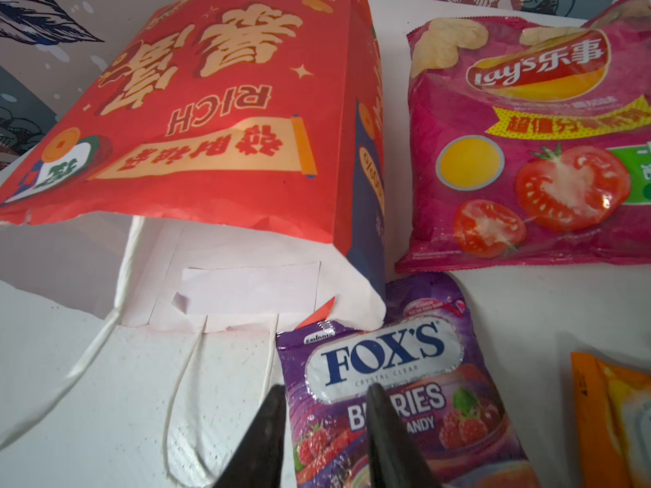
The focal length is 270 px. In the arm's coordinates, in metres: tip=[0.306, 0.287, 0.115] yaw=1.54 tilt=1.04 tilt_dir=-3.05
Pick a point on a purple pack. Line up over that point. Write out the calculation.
Purple pack: at (392, 380)
Where the gripper would land: (349, 406)
Error right in the picture ≈ 0.026 m
Error up in the picture ≈ 0.013 m
Picture right, in the arm's axes = (cos(yaw), sin(yaw)) = (cos(1.54), sin(1.54)) = (0.031, 1.000)
Picture up, in the arm's axes = (-sin(yaw), cos(yaw)) = (-1.000, 0.031)
Move = error right × picture right + error up × picture up = 0.026 × (0.031, 1.000) + 0.013 × (-1.000, 0.031) = (-0.012, 0.026) m
Target = tip + move = (0.306, 0.287) + (-0.012, 0.026) = (0.294, 0.313) m
Distance to move = √((-0.012)² + 0.026²) = 0.029 m
Lined up before moving (within 0.02 m)? 0.029 ≥ 0.02, so no
